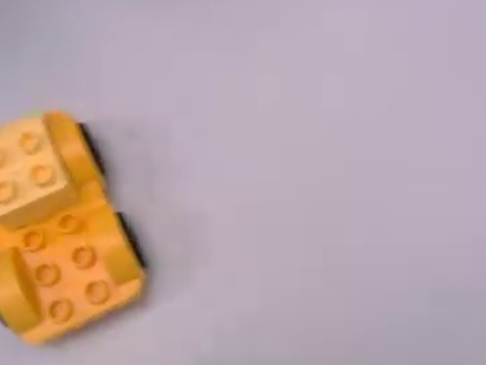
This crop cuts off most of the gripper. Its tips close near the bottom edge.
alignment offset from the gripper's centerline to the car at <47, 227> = left 8.1 cm, then down 4.7 cm
